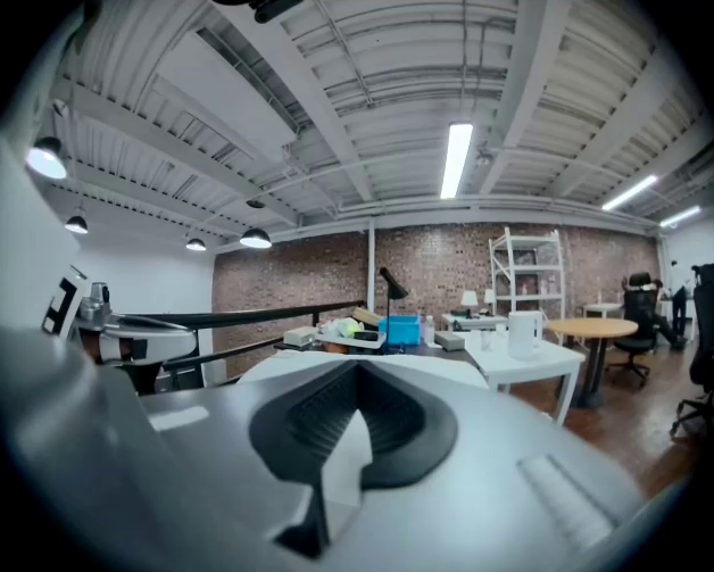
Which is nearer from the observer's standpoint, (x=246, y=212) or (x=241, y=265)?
(x=246, y=212)

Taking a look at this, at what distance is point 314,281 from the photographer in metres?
3.703

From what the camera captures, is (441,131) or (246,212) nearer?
(441,131)

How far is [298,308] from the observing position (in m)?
1.453

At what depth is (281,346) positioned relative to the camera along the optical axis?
107.7 centimetres

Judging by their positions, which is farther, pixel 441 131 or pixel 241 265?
pixel 241 265

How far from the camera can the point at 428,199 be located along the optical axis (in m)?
2.447

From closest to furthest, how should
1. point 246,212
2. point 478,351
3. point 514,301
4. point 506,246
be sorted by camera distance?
point 478,351
point 514,301
point 506,246
point 246,212

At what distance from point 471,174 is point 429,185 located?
742 mm

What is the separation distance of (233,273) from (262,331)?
7.399ft

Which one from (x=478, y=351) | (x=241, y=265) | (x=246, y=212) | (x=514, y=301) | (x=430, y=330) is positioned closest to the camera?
(x=478, y=351)

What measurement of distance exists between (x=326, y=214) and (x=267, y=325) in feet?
10.455

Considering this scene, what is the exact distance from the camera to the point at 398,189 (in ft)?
9.183

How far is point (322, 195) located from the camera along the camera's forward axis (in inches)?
105.52

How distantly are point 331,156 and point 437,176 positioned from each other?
1697mm

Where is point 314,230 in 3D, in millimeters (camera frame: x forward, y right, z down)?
(3734, -976, -1269)

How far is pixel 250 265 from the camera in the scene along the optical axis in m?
4.551

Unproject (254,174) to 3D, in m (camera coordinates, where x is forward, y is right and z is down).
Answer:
(2.321, -1.755, -1.870)

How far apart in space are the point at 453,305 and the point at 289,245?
385.1 cm

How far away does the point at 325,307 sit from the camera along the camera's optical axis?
191.8 centimetres

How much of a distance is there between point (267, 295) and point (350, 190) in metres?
3.259

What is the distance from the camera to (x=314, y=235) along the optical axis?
3777 millimetres

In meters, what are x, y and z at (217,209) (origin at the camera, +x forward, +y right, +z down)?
(3.333, -3.466, -1.850)
